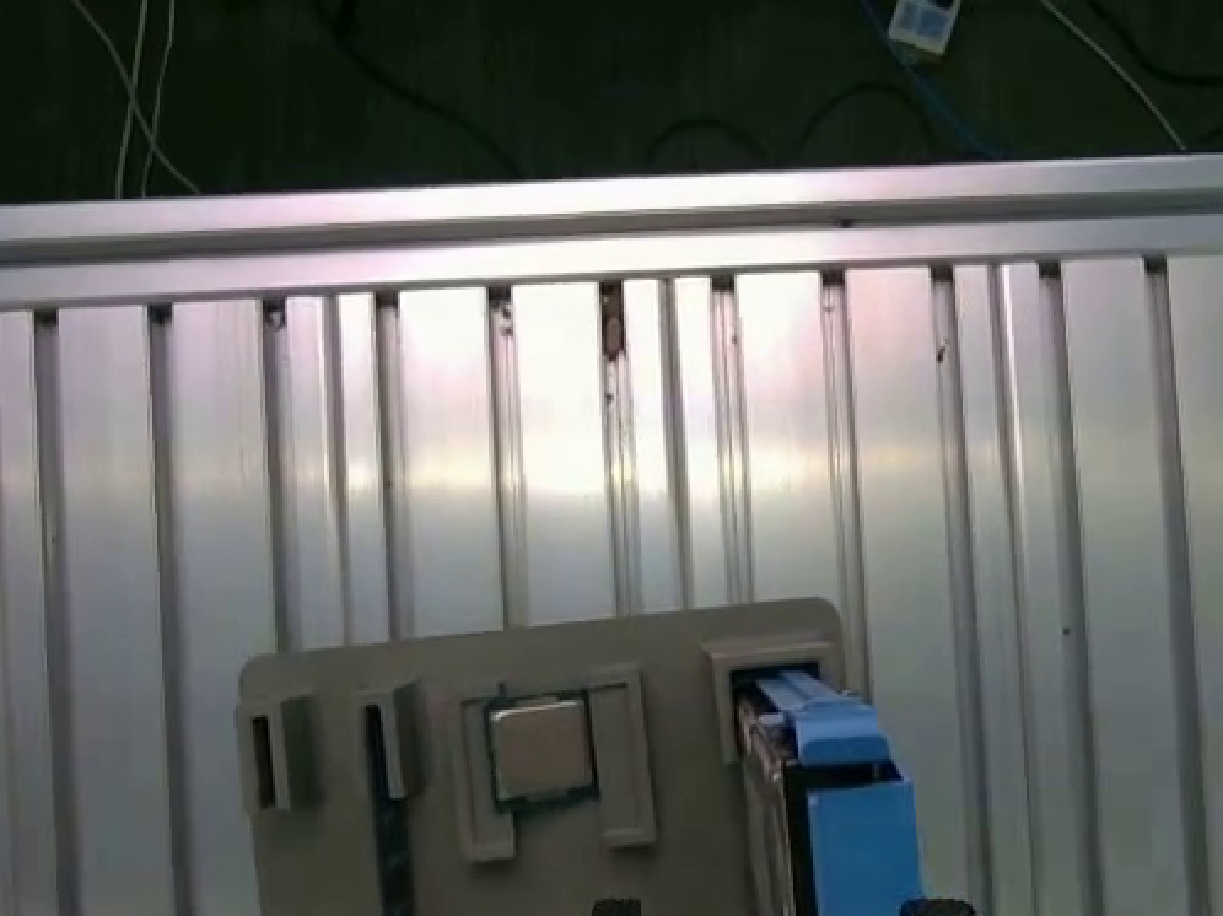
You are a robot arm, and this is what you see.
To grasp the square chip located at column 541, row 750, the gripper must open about 3 centimetres.
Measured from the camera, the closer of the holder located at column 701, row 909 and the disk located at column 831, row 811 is the disk.
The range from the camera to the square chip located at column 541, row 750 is 32 centimetres.
